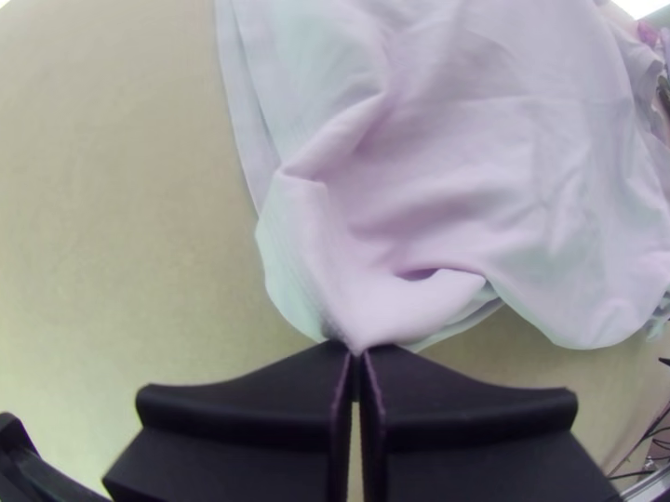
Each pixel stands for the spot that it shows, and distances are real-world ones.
The point at (226, 180) and the point at (453, 387) sit about 15 cm from each other.
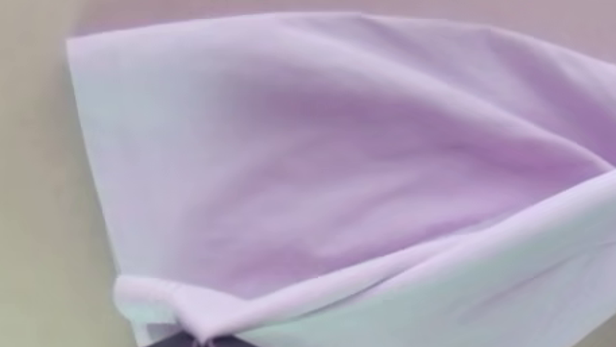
The point at (7, 189) and the point at (20, 276) sit about 4 cm from each other.
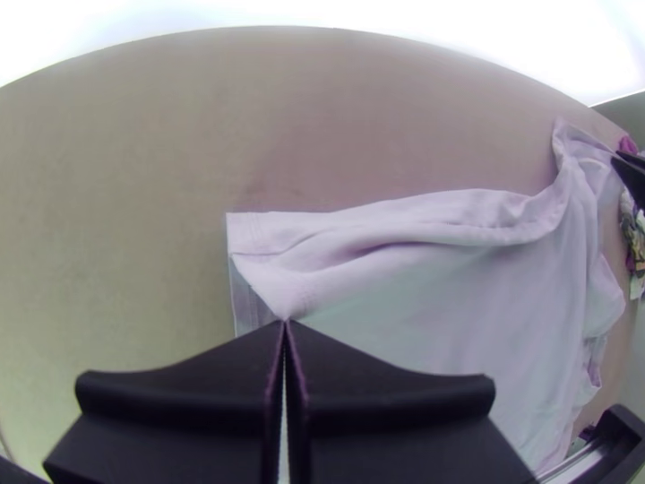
The point at (80, 315) and the point at (286, 149) sit about 20 cm from each other.
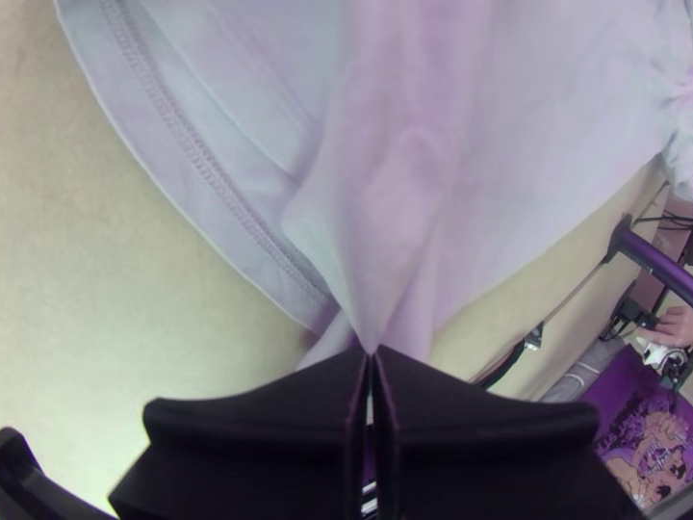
The point at (222, 190) and the point at (170, 266) sit about 3 cm from each other.
